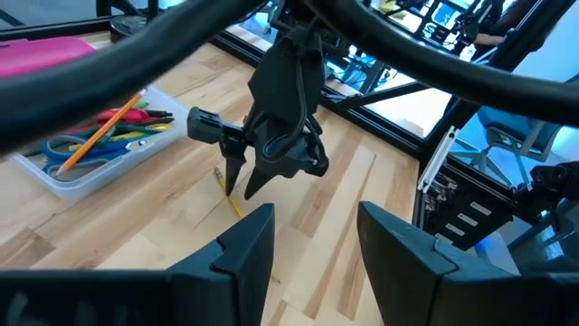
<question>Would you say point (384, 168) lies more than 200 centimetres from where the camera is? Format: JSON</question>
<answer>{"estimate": false}</answer>
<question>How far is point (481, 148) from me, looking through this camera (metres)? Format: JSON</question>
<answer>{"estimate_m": 2.519}</answer>
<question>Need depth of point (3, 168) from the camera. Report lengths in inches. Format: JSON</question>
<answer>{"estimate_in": 13.1}</answer>
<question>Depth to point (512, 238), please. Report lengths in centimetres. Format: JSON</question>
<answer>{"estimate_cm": 82.9}</answer>
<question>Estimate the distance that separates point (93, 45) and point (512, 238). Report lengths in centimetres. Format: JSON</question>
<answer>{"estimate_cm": 113.9}</answer>
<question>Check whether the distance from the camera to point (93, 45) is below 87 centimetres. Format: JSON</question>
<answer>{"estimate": true}</answer>
